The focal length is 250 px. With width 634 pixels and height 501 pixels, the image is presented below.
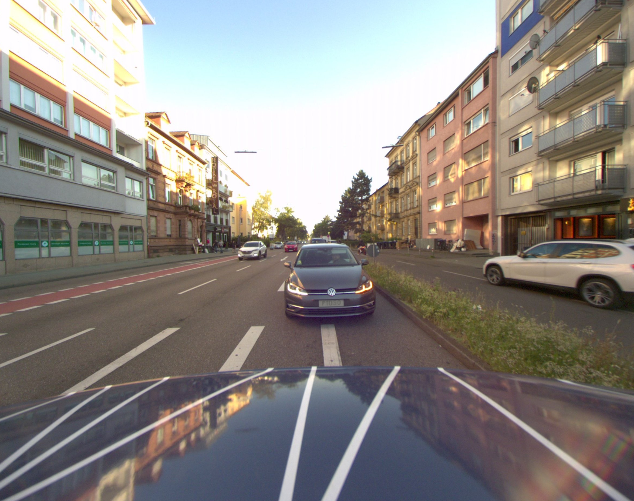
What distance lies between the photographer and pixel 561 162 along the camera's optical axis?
14397 mm

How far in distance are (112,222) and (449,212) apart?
3054cm

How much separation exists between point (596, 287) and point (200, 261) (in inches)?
931

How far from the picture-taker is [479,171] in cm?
2046

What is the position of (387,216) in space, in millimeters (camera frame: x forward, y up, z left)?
(46605, 6500, -13235)

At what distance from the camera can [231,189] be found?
154 feet

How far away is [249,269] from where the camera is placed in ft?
49.1

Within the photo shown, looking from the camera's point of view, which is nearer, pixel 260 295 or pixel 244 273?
pixel 260 295

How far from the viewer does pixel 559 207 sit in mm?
14139

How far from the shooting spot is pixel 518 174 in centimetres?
1688

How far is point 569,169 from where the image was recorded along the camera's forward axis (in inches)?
554

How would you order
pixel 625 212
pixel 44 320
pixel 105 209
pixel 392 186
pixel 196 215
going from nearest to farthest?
pixel 44 320 < pixel 625 212 < pixel 105 209 < pixel 196 215 < pixel 392 186

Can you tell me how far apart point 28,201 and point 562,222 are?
30133 millimetres

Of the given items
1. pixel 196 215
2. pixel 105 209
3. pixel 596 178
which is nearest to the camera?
pixel 596 178

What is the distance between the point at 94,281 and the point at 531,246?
2607cm

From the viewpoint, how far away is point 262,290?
28.0 feet

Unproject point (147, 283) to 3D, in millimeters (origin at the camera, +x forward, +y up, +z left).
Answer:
(10586, -1440, 7341)

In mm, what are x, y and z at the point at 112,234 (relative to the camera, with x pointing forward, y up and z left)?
(18920, 1265, 15974)

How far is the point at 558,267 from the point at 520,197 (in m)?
13.5

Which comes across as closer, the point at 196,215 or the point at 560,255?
the point at 560,255

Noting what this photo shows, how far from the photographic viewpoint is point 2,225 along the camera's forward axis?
12107mm

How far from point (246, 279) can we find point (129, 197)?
1691 cm

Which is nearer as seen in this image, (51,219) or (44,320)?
(44,320)
